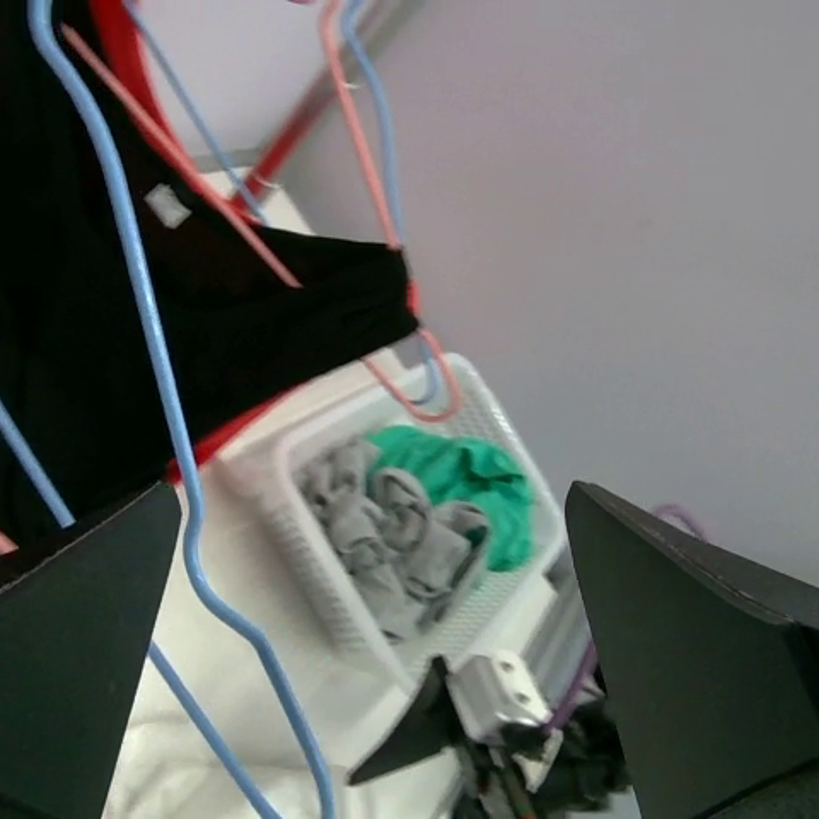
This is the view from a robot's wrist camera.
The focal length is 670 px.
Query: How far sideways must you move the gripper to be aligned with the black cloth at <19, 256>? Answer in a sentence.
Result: Measured left/right from the fingertips, the black cloth at <19, 256> sits 222 mm left.
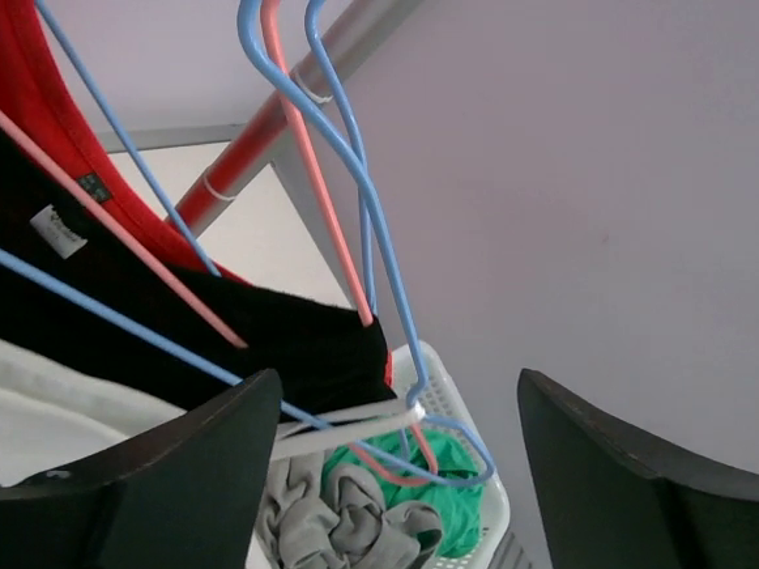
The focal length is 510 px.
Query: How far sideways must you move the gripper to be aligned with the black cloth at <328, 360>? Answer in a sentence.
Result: Measured left/right from the fingertips, the black cloth at <328, 360> sits 28 mm left.
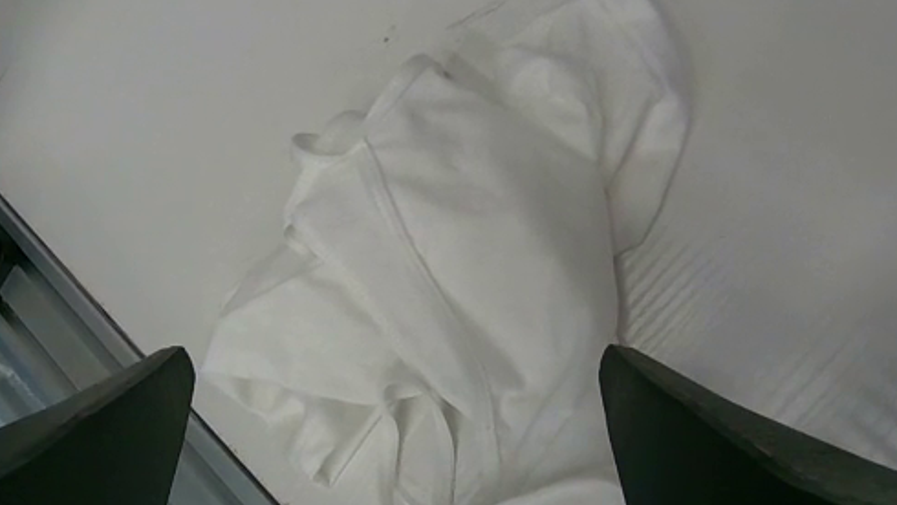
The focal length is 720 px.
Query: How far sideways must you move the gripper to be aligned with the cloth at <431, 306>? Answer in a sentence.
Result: Measured left/right from the fingertips, the cloth sits 13 mm right.
